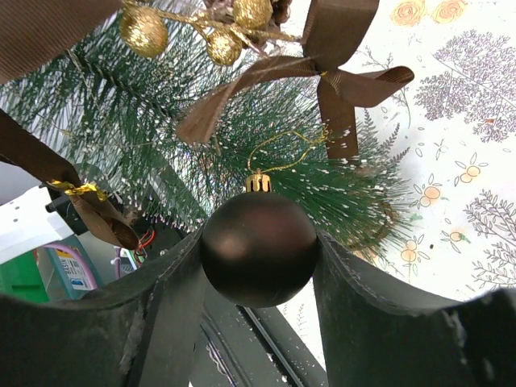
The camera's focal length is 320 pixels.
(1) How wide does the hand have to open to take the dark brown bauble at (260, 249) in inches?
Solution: I'd estimate 1.9 inches.
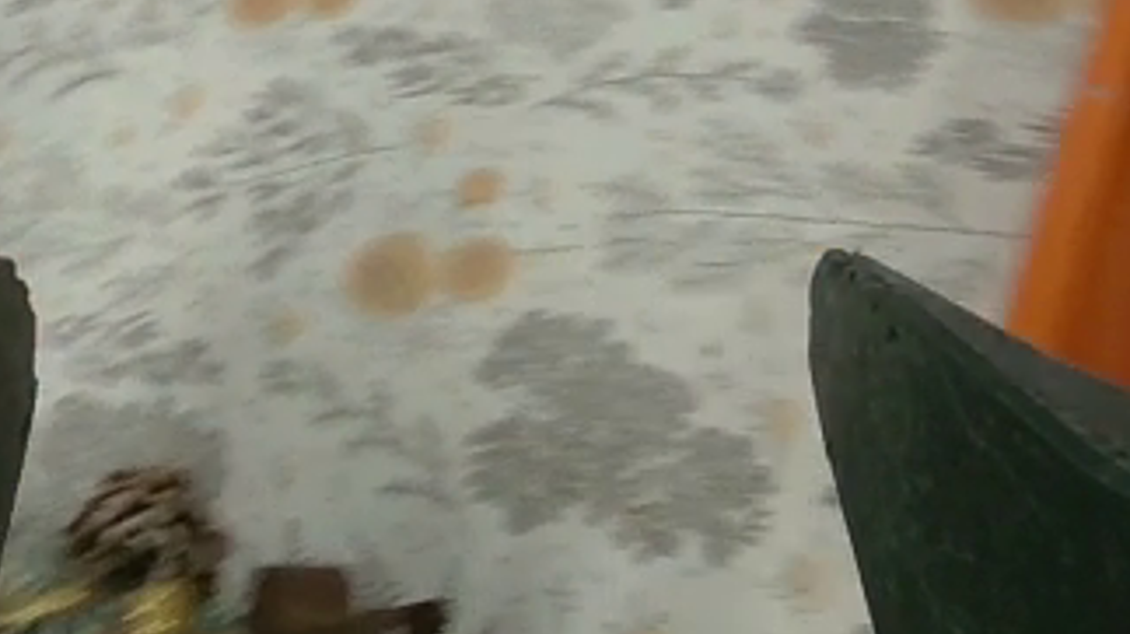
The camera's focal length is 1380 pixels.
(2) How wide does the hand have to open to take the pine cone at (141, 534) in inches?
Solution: I'd estimate 1.4 inches.
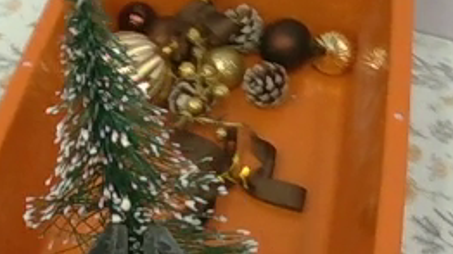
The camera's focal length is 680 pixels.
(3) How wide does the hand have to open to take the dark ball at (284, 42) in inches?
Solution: I'd estimate 1.8 inches.
